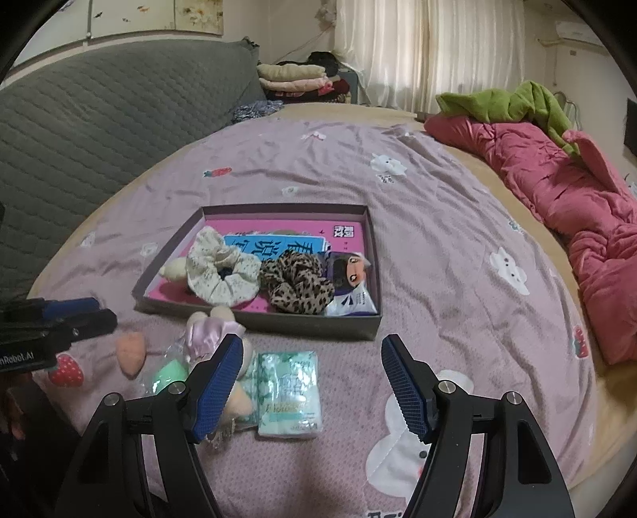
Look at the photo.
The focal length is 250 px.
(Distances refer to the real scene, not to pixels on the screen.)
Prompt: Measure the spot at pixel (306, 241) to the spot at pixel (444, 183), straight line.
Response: around 39.5 centimetres

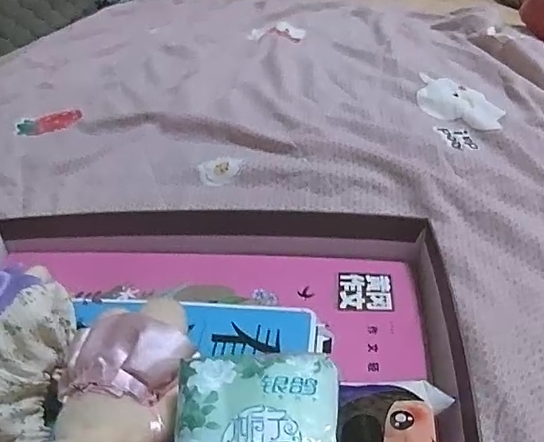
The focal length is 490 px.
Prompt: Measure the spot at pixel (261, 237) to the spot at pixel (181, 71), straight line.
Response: around 34.1 centimetres

